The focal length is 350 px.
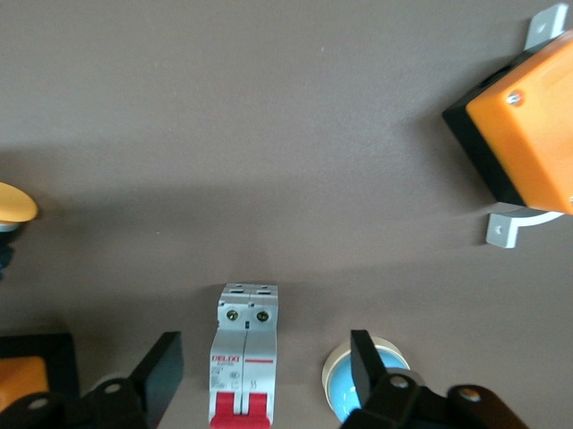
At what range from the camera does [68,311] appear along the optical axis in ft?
0.790

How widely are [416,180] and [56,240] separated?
24.8 cm

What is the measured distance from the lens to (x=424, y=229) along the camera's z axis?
0.241 metres

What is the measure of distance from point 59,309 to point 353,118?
241 mm

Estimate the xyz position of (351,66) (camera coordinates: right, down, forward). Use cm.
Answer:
(4.1, -9.7, 22.3)

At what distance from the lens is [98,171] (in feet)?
0.747

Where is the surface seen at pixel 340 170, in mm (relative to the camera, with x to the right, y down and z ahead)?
(35, -31, 233)

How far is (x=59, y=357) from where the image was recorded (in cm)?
22.7

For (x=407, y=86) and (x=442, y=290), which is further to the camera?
(x=442, y=290)

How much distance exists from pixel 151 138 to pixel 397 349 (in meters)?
0.225

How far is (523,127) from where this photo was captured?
0.172m

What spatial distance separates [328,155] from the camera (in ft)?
0.758

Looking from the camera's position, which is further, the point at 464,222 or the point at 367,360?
the point at 464,222

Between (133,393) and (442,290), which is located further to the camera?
(442,290)

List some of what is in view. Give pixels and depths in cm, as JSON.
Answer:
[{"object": "circuit breaker", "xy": [244, 356], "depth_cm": 18.3}]

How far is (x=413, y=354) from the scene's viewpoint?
0.835ft

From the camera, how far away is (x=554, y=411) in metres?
0.265

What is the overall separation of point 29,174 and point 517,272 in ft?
1.129
